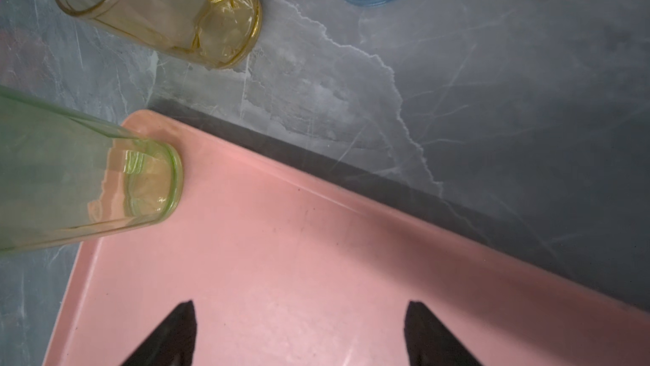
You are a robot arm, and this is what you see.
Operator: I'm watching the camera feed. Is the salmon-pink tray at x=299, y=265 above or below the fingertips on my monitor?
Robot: above
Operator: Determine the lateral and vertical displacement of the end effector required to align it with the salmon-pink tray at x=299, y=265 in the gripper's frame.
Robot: right 0.003 metres and down 0.039 metres
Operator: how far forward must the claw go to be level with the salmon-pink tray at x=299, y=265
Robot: ~0.057 metres
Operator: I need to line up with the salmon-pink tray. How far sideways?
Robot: right 0.003 metres
